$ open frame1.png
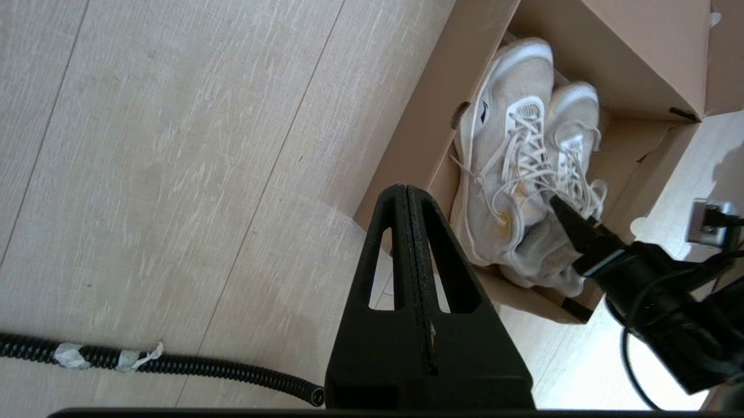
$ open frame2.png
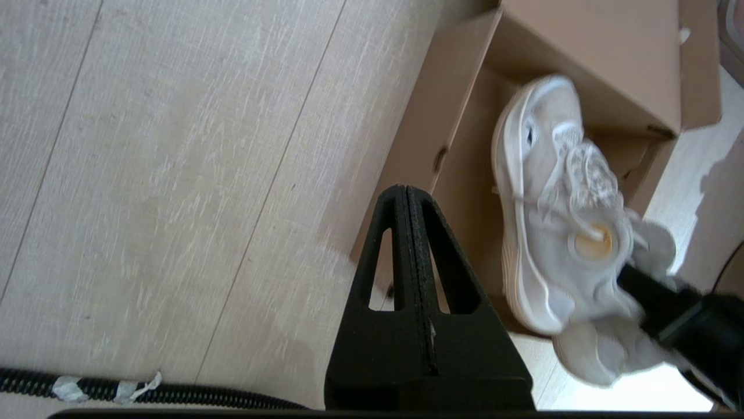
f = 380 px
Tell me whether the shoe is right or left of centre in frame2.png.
Right
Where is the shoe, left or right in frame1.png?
Right
